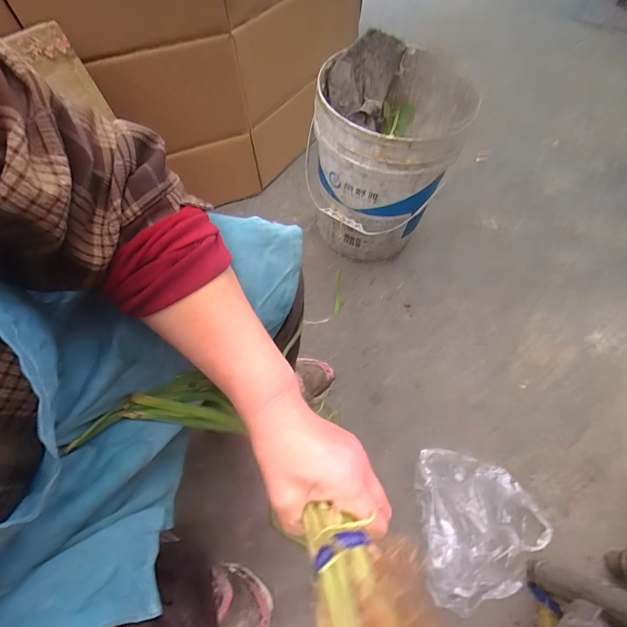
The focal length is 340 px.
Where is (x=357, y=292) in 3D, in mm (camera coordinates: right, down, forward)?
(112, -53, 855)

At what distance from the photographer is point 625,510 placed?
0.665 meters

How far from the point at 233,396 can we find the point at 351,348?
0.551 m

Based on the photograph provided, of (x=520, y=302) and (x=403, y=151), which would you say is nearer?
(x=403, y=151)

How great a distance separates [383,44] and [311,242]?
1.499ft

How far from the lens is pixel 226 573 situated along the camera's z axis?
0.552 m

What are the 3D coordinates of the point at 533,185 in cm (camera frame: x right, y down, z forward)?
(66.8, -38.8, 102.6)

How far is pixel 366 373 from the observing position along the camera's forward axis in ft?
2.512

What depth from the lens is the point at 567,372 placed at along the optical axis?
0.773m

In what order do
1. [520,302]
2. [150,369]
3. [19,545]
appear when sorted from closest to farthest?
[19,545]
[150,369]
[520,302]

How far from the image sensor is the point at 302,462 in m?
0.238

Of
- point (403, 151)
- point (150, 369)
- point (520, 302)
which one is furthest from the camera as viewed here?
point (520, 302)

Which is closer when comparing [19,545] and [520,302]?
[19,545]

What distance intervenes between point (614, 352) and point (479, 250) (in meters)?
0.389

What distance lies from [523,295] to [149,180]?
2.940 feet

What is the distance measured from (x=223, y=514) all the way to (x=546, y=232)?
1.075 meters

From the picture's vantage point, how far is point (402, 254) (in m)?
0.871

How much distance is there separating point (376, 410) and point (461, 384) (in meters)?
0.201

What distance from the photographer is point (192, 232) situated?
0.852 feet

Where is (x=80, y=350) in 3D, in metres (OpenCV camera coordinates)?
(-0.210, 0.033, 0.304)

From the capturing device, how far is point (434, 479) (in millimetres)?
627

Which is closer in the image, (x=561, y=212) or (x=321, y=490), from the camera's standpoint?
(x=321, y=490)

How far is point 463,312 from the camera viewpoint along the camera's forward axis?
83.7cm
